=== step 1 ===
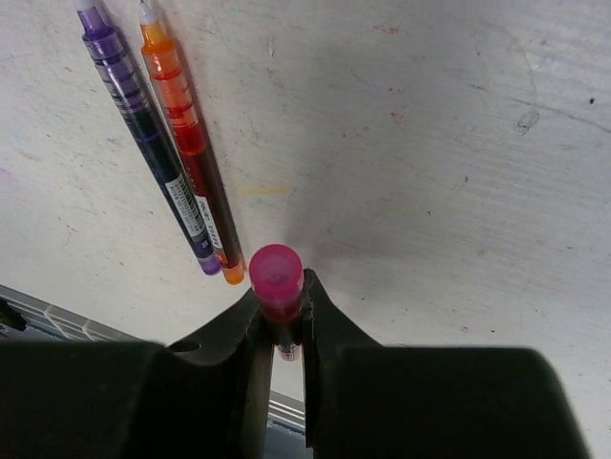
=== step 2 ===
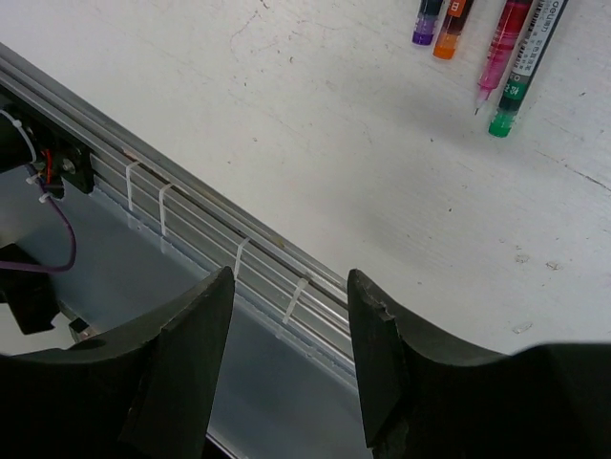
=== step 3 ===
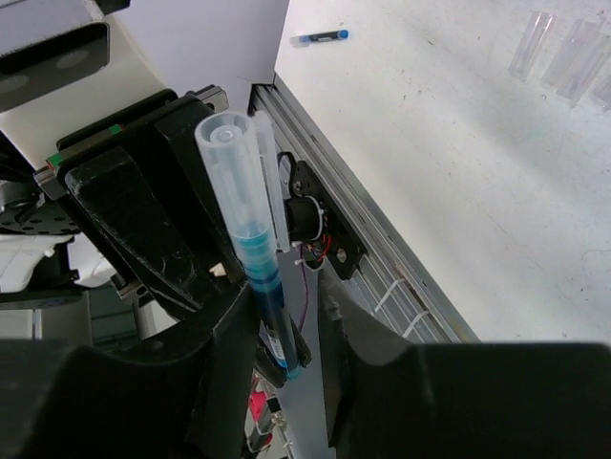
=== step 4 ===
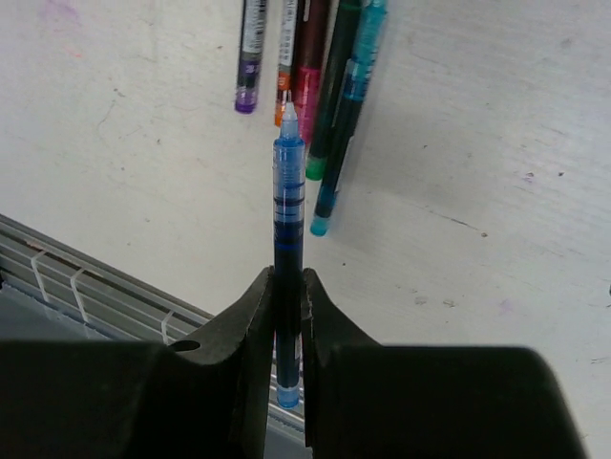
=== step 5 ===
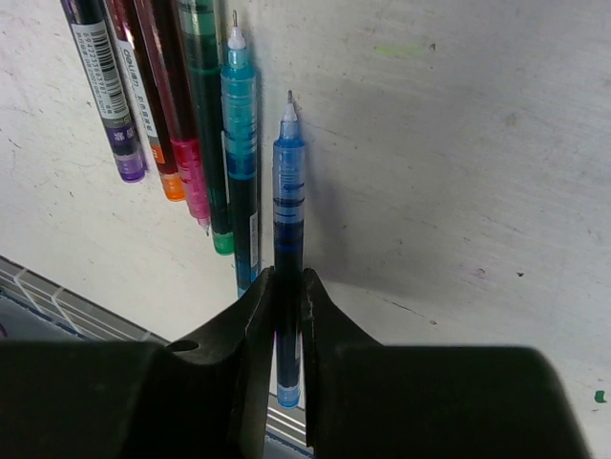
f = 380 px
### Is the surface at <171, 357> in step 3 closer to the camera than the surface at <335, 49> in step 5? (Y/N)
Y

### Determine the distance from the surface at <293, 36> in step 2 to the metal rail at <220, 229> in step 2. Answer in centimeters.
about 20 centimeters

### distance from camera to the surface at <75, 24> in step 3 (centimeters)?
about 11 centimeters

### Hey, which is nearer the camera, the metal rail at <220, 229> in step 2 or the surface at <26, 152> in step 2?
the metal rail at <220, 229> in step 2

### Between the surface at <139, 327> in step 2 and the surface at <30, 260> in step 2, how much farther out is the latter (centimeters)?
about 64 centimeters

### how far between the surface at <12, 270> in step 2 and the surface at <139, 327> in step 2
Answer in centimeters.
about 80 centimeters

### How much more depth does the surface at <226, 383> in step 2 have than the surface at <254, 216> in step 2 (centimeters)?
about 23 centimeters

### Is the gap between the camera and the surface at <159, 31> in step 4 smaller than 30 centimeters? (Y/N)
Y

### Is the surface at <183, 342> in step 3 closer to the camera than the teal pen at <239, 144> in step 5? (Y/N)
Y

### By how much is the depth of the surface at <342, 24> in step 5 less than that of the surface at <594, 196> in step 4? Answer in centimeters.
7 centimeters

